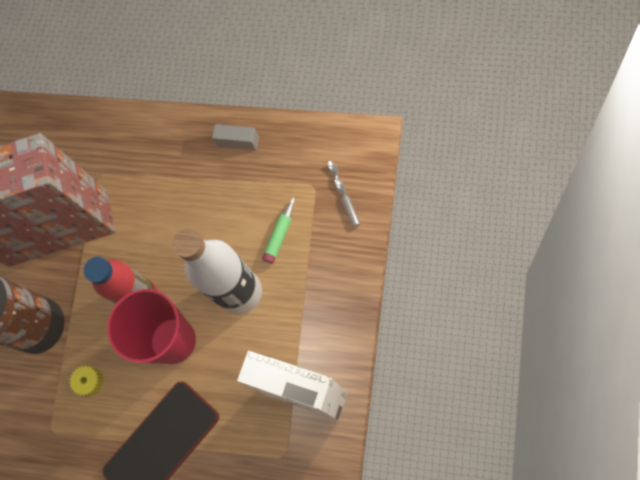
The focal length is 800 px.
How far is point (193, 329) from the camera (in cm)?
102.3
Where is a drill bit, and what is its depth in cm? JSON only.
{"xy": [344, 197], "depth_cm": 104.3}
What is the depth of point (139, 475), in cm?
97.9
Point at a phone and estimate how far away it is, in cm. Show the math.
Pixel: (164, 437)
Opposite edges: (140, 425), (182, 462)
Span in the image = √((182 - 140)² + (462 - 425)²) = 56 px
True span ≈ 7.1 cm
Depth = focal length × true span / span in the image = 800 × 7.1 / 56 = 101.4 cm
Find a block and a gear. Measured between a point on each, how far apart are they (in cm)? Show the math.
Block: at (235, 137), depth ≈ 106.6 cm
Gear: at (86, 381), depth ≈ 102.9 cm
Difference across the image ≈ 36.8 cm
Depth difference = 106.6 - 102.9 = 3.7 cm
Straight-line distance = √(difference across the image² + depth difference²) = √(36.8² + 3.7²) = 37.0 cm
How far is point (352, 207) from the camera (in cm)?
103.9
